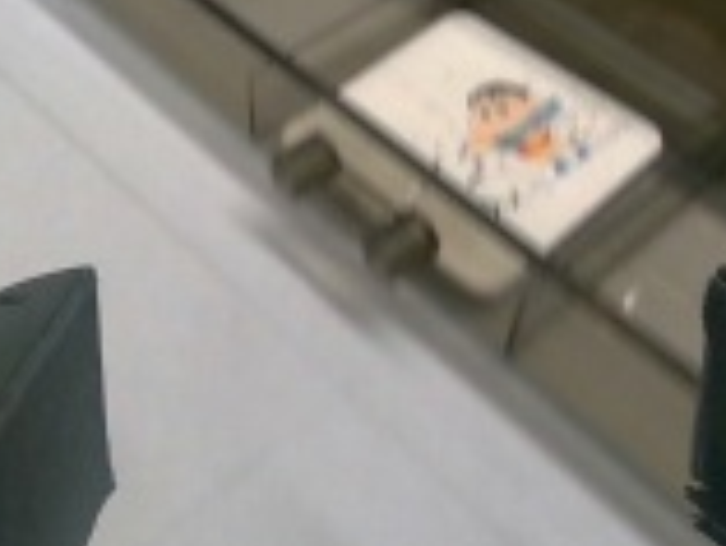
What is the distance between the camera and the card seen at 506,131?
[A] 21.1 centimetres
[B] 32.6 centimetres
A
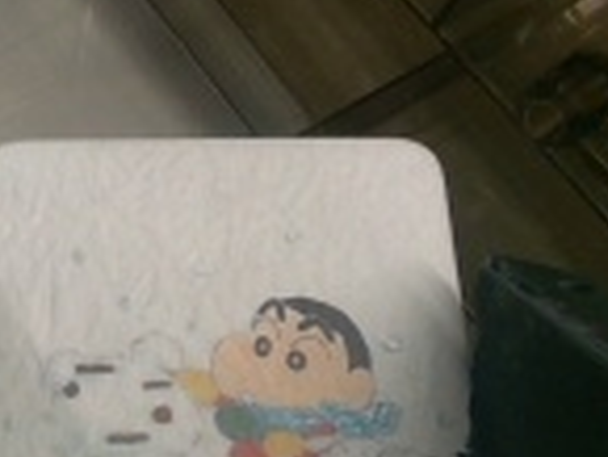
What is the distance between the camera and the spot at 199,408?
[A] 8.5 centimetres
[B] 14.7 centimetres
A
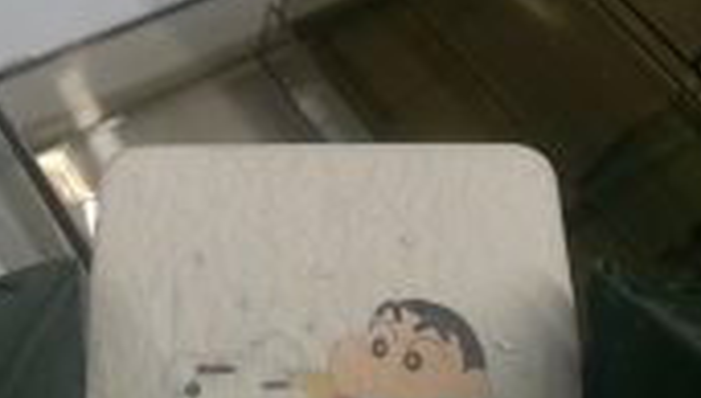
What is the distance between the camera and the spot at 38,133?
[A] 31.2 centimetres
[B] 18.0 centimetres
B
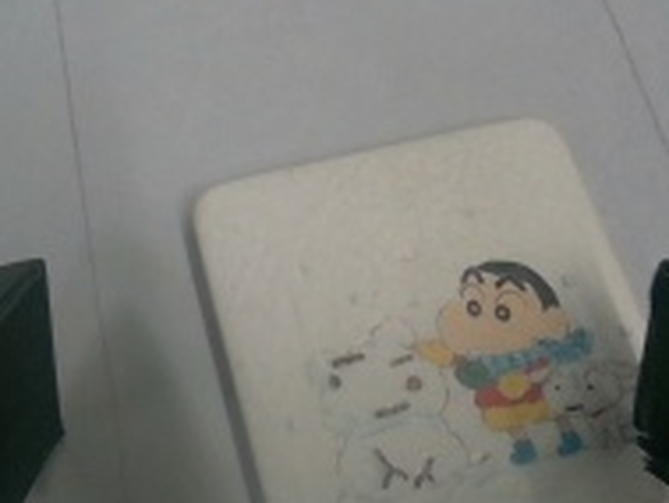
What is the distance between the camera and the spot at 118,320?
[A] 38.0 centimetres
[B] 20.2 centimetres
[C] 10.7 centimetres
C
